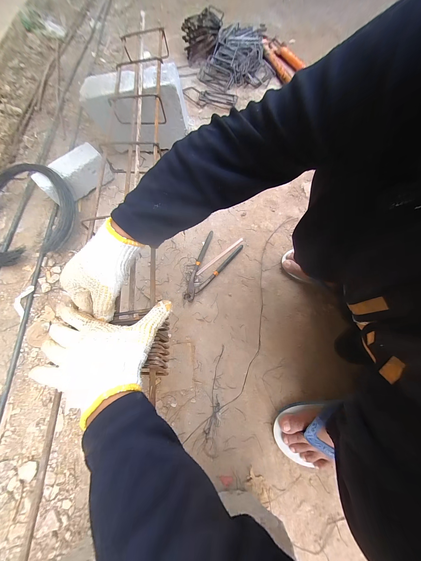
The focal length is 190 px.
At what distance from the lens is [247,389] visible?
431mm

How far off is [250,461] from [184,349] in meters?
0.258

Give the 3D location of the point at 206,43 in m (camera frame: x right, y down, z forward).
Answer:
(-0.018, -1.012, 0.806)

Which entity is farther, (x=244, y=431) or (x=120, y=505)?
(x=244, y=431)

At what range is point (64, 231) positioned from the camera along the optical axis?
0.535 metres

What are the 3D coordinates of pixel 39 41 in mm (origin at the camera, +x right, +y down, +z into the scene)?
(-930, -1300, 1024)

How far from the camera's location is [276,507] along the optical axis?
1.185 feet

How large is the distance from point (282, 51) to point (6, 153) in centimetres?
119.6

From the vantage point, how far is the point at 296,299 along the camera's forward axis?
1.659 feet

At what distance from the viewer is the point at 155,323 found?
254 mm

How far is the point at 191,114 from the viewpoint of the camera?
77.2 cm

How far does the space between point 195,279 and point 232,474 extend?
1.401ft

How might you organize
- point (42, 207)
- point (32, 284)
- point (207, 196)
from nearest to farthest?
point (207, 196)
point (32, 284)
point (42, 207)

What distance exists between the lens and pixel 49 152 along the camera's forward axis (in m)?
0.710

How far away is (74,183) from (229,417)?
2.529 feet

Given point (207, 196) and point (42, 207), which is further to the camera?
point (42, 207)

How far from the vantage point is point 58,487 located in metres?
0.374

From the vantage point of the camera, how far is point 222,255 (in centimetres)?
55.0

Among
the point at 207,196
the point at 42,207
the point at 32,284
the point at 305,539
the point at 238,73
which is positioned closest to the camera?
the point at 207,196

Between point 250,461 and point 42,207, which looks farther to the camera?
point 42,207

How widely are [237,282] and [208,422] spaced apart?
33.2cm

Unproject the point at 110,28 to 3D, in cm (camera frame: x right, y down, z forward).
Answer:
(-57.5, -145.4, 108.7)

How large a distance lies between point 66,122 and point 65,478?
115.3cm
